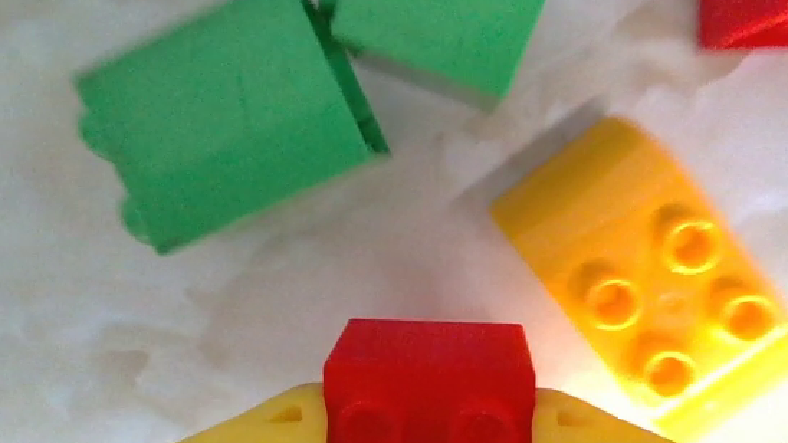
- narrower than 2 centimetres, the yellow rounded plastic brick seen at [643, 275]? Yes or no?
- No.
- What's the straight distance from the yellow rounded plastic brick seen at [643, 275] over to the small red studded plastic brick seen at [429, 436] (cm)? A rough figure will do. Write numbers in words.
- Five centimetres.
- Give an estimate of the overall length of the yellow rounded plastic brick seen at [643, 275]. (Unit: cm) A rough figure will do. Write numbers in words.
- Six centimetres.
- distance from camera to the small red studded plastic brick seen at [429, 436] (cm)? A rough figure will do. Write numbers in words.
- Eight centimetres.
